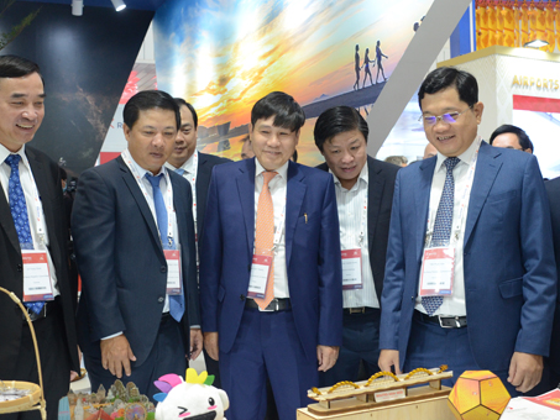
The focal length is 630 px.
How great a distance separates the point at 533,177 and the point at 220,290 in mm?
1307

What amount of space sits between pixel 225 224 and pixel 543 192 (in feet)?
4.11

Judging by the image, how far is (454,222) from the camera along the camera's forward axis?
7.35 ft

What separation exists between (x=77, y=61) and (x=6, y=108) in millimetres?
7738

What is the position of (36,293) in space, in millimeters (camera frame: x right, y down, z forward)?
(-880, 302, 2273)

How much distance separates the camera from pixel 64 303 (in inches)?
94.5

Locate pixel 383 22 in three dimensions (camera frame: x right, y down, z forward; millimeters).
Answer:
(740, -1331, 4522)

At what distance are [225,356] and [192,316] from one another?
0.26 m

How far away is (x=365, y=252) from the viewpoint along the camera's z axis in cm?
291

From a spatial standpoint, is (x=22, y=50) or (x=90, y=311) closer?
(x=90, y=311)

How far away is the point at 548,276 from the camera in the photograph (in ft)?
7.02

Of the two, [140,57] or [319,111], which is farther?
[140,57]

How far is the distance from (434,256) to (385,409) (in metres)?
0.73

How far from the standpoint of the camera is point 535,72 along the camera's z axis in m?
6.93

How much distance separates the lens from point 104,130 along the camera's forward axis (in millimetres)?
9707

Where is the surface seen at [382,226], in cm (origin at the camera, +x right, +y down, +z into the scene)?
(48, 8, 291)

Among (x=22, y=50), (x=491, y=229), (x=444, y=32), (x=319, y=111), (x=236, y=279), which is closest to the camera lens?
(x=491, y=229)

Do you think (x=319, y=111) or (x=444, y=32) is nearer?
(x=444, y=32)

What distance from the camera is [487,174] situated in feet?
7.36

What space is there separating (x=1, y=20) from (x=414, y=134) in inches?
241

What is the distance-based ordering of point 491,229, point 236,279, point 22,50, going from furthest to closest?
point 22,50
point 236,279
point 491,229

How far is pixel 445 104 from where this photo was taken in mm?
2275

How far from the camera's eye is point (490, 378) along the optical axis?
155 centimetres
